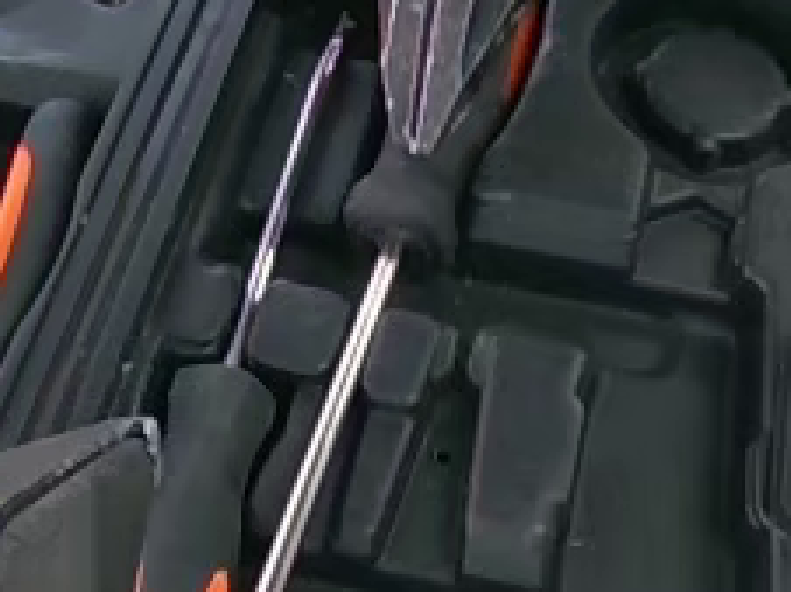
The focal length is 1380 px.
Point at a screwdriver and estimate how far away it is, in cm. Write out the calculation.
Position in the image: (218, 408)
Edge pixels: (165, 413), (264, 435)
Size in the image = √((264 − 165)² + (435 − 413)²) = 101 px
Actual size ≈ 1.7 cm
Distance from the camera = focal length × actual size ÷ size in the image = 1380 × 1.7 ÷ 101 = 23.2 cm
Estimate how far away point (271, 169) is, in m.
0.261
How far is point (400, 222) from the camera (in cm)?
25.6
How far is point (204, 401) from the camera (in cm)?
23.7
